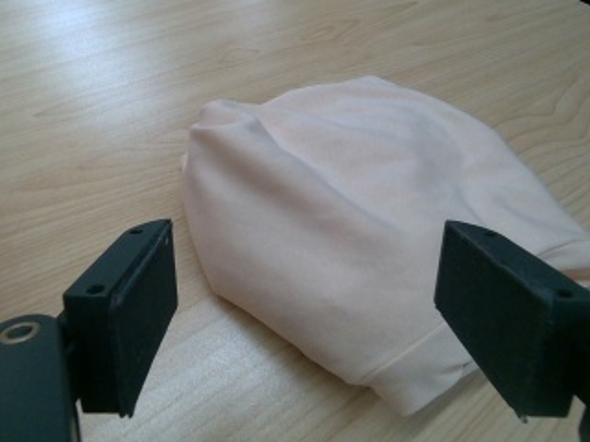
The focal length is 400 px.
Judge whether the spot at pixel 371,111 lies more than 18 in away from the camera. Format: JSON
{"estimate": false}
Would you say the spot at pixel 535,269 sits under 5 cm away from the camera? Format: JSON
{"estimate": false}
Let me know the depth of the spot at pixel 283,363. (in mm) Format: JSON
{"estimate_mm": 160}
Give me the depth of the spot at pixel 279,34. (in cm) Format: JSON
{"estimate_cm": 30.8}
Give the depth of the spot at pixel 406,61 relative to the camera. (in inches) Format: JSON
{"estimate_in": 11.9}
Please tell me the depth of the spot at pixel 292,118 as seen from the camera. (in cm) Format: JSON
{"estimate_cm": 20.0}
